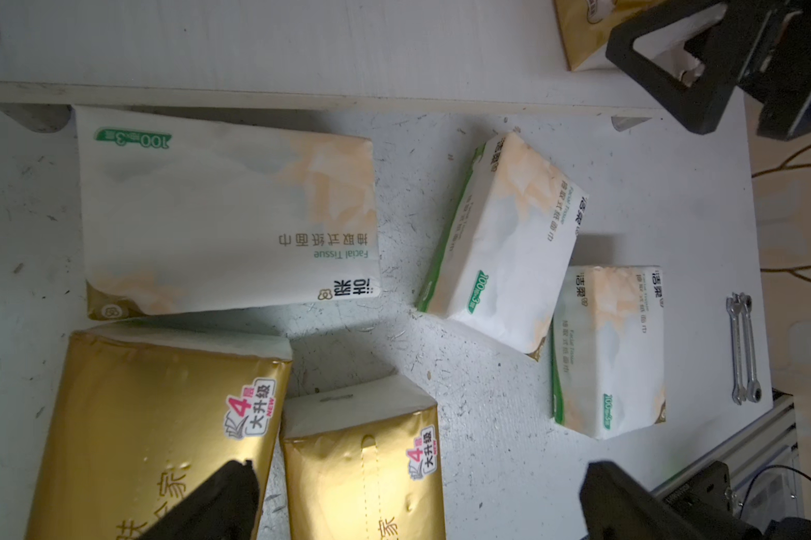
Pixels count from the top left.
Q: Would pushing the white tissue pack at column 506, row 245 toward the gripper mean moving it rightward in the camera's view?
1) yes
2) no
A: 2
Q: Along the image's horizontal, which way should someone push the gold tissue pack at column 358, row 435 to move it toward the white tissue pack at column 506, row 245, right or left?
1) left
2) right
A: 2
